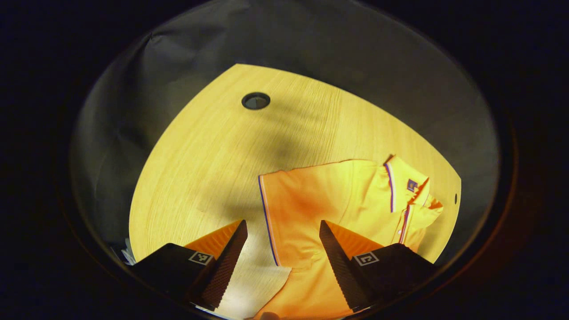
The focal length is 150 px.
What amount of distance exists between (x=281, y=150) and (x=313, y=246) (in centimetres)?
17.2

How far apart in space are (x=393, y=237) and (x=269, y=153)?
0.285 meters

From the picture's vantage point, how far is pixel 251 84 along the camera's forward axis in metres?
0.268

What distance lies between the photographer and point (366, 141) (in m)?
0.239

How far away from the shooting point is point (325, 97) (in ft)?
0.886

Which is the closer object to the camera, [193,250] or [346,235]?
[193,250]

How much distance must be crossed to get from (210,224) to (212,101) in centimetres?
26.7

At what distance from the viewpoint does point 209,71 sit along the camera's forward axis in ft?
0.987

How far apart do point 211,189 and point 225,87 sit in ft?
0.838

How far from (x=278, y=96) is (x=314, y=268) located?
0.356m

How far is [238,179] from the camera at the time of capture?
0.196 m

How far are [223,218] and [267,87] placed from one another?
295 mm

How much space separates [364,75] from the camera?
0.733 feet

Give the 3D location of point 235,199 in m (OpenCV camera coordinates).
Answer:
(-0.069, 0.057, 0.185)

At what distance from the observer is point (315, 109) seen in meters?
0.254

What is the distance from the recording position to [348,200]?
19.6 cm

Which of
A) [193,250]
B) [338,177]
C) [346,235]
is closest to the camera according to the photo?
[193,250]

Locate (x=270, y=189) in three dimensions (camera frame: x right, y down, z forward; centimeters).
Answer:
(-2.0, 4.1, 19.6)

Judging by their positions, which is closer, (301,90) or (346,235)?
(346,235)

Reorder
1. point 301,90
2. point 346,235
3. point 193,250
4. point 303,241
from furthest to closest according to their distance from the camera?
point 301,90, point 303,241, point 346,235, point 193,250

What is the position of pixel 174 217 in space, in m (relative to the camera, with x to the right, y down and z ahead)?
(-0.182, 0.099, 0.164)

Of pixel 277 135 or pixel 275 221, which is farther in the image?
pixel 277 135

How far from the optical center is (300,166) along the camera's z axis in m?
0.211
